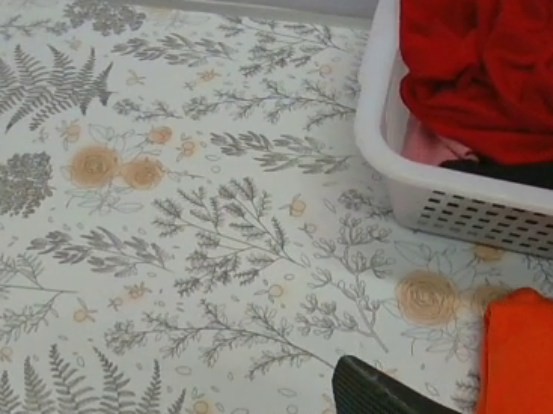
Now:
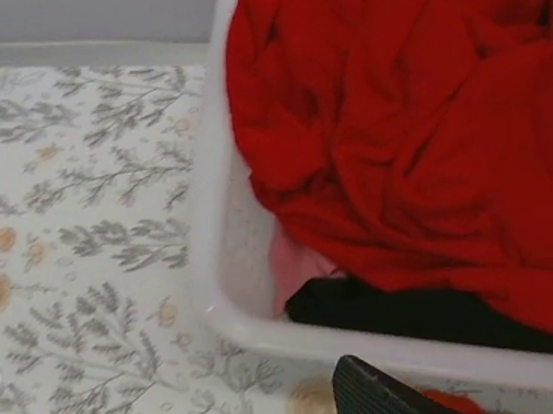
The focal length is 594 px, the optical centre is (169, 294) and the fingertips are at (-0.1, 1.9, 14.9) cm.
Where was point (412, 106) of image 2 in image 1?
out of view
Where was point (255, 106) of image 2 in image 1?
[422, 16]
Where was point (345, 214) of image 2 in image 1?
[486, 104]
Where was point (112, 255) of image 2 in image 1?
[254, 157]
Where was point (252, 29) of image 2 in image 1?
out of view
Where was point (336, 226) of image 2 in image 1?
[476, 115]
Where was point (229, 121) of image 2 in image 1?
[398, 27]
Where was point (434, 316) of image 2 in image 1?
out of view
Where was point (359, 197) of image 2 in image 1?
[503, 87]
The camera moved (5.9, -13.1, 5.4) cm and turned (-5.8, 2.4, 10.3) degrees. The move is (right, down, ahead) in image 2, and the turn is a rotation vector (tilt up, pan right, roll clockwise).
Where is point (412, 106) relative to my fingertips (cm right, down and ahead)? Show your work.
Match in image 1: out of view, so can't triangulate
Estimated depth ≈ 24.9 cm
Right of the camera ≈ 10.3 cm
Down from the camera ≈ -8.0 cm
From the fingertips = (right, down, depth) - fingertips = (10.3, -8.0, 24.9) - (-0.1, 1.9, 14.9) = (10.4, -9.9, 10.0) cm
Between the fingers? no
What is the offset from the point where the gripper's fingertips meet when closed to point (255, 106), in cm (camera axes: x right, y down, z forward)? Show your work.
Match in image 1: (422, 16)
Lens distortion: small
Without the rotation = (422, 16) rotated by (5.8, -2.4, -10.3) degrees = (346, -97)
Disparity in y = -97 - 106 = -203 px
Pixels from centre = -97 - 294 = -391 px
Depth = (focal length × move down - pixels from centre × move ahead) / disparity = (594 × (-13.1) - (-391) × 5.4) / (-203) = (-7781.4 - (-2111.4)) / (-203) = -5670 / (-203) = 27.9 cm
Right of the camera = (x - centre x) × depth / focal length = (255 - 169) × 27.9 / 594 = 4.0 cm
Down from the camera = (y - centre y) × depth / focal length = (106 - 294) × 27.9 / 594 = -8.8 cm
From the fingertips = (right, down, depth) - fingertips = (4.0, -8.8, 27.9) - (-0.1, 1.9, 14.9) = (4.1, -10.7, 13.0) cm
Between the fingers? no
